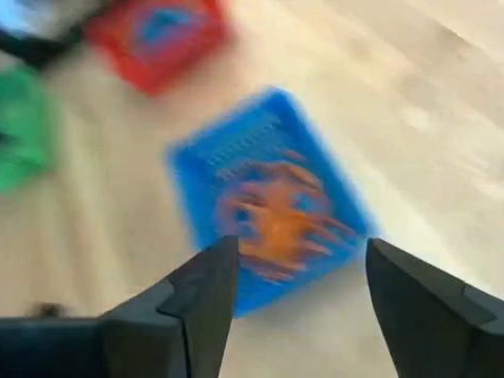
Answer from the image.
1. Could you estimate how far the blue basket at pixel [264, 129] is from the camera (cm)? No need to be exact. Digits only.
31
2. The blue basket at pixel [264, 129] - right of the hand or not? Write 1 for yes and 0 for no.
0
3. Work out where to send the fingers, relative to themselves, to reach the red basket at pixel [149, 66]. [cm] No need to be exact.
left by 15, then up by 5, then forward by 31
